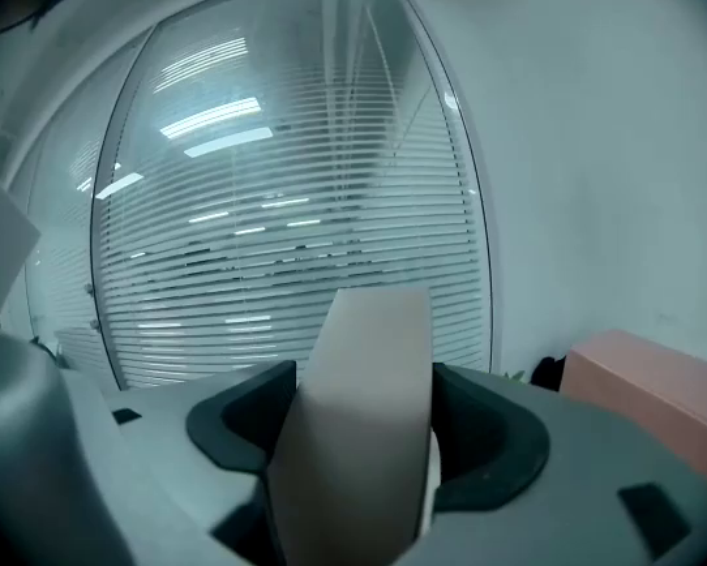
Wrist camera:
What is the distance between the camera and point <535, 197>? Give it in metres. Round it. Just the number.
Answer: 0.37
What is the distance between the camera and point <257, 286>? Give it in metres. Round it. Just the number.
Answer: 0.39
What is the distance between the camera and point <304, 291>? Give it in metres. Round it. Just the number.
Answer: 0.40
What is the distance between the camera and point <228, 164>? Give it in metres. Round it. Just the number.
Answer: 0.35
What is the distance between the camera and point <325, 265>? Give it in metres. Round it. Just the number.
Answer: 0.39
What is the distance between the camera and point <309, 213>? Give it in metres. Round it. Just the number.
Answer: 0.38
